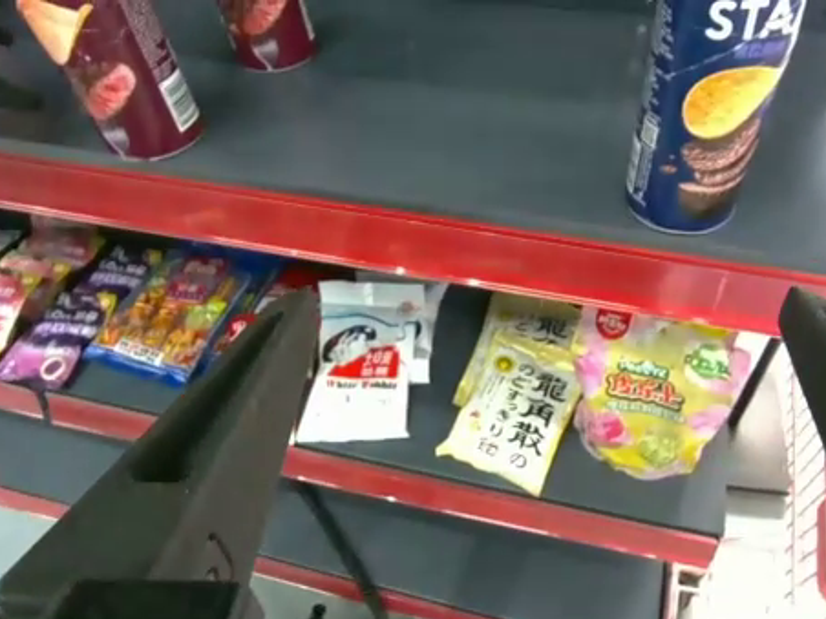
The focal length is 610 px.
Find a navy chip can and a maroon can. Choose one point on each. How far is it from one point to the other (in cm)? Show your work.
Navy chip can: pixel (724, 39), depth ≈ 25.2 cm
Maroon can: pixel (97, 35), depth ≈ 34.5 cm
Offset in the image plane ≈ 32.6 cm
Depth offset = 34.5 - 25.2 = 9.3 cm
Straight-line distance = √(offset in the image plane² + depth offset²) = √(32.6² + 9.3²) = 33.9 cm
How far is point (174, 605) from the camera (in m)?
0.062
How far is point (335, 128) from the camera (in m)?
0.429
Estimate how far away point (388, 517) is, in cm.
108.2
